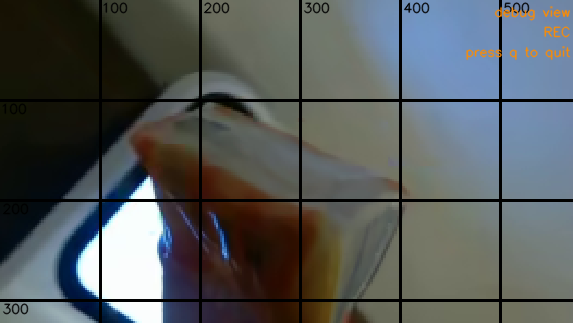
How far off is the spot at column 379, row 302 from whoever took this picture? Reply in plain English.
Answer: The distance from the camera to the spot at column 379, row 302 comes out to 334 mm.
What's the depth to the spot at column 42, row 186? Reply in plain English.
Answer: From the viewpoint of this photo, the spot at column 42, row 186 is 200 mm away.
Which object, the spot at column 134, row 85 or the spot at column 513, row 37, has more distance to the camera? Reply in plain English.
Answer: Given the spot at column 134, row 85 and the spot at column 513, row 37, the farther one from the lens is the spot at column 134, row 85.
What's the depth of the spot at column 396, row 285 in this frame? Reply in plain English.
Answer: The photo places the spot at column 396, row 285 at a depth of 309 mm.
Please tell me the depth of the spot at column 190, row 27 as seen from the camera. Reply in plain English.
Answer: Looking through the camera, the spot at column 190, row 27 is about 226 mm away.
